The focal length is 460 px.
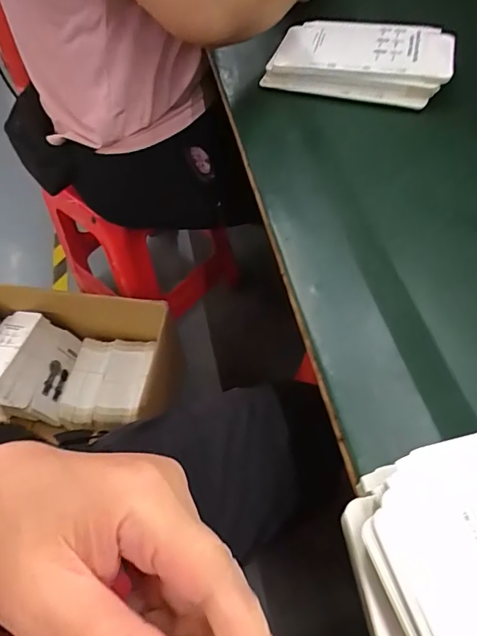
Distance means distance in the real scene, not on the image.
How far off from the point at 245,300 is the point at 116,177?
0.686 meters

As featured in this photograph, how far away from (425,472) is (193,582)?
154mm

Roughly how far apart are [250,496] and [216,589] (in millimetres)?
319

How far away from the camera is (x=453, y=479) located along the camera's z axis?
0.819ft

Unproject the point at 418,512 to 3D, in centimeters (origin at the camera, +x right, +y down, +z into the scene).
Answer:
(9.6, 10.4, 24.5)

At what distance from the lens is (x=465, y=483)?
0.248 meters

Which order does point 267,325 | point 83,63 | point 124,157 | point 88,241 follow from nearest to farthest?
point 83,63 → point 124,157 → point 88,241 → point 267,325

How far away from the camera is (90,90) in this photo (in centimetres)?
66.9

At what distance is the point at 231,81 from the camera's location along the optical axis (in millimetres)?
586

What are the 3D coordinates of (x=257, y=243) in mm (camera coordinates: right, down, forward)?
(51, -201, 1242)

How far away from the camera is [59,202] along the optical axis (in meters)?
0.988

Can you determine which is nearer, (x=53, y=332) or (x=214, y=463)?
(x=214, y=463)

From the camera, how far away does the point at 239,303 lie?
1377mm

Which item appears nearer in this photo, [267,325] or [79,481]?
[79,481]

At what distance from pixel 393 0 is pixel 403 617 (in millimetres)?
737

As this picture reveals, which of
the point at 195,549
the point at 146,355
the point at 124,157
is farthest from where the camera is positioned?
the point at 146,355

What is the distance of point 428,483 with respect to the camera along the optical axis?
250mm

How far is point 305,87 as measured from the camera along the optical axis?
1.764ft

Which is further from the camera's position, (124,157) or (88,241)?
(88,241)

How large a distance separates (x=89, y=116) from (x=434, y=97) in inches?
18.53

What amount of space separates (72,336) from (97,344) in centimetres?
6.7

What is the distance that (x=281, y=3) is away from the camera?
0.559 metres

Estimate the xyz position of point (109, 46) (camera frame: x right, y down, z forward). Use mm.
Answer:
(-175, -369, 623)
